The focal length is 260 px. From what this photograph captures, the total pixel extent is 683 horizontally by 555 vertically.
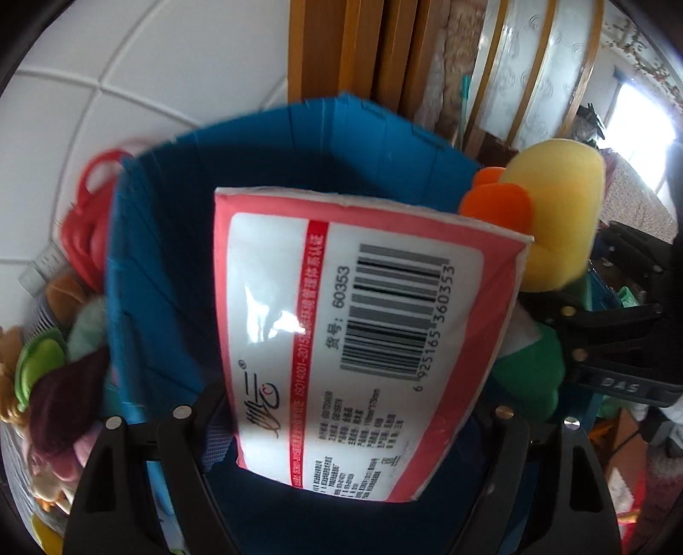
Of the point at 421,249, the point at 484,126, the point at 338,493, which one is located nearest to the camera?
the point at 421,249

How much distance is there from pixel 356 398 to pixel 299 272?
0.039 m

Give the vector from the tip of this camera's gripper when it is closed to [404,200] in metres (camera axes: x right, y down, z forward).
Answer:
(0.098, -0.172, 0.251)

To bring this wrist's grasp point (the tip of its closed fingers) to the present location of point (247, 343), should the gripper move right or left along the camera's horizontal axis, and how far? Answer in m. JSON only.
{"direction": "left", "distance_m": 0.026}

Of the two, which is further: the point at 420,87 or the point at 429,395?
the point at 420,87

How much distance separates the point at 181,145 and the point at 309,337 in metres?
0.388

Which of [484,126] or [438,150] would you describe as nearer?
[438,150]

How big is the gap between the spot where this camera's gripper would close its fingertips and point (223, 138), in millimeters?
374

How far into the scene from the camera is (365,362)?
0.066 metres

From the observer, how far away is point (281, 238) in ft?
0.198

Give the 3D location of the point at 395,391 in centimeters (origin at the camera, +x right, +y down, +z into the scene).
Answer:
(1.5, 2.9, 6.8)

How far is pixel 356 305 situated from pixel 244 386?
0.150 ft

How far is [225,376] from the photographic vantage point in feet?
0.253

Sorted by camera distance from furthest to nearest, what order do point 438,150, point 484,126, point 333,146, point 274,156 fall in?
point 484,126, point 333,146, point 274,156, point 438,150

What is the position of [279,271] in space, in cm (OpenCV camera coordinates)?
(-1.5, -0.4, 6.3)

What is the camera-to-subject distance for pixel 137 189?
250 millimetres

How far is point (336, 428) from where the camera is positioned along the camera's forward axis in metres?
0.075

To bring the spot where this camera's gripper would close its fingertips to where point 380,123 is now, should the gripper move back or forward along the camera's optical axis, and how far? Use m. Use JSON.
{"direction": "forward", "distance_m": 0.213}

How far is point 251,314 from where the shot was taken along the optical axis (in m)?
0.068

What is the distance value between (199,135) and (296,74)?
31.4 centimetres

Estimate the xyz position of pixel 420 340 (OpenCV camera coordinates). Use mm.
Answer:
(20, 13, 63)

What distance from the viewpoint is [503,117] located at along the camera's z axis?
2.850 ft

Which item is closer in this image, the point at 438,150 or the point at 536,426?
the point at 536,426

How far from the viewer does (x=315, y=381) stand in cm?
7.0

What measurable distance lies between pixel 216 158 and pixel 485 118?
4.165 feet

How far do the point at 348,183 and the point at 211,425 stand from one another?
0.474 m

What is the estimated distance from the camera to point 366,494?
0.085 meters
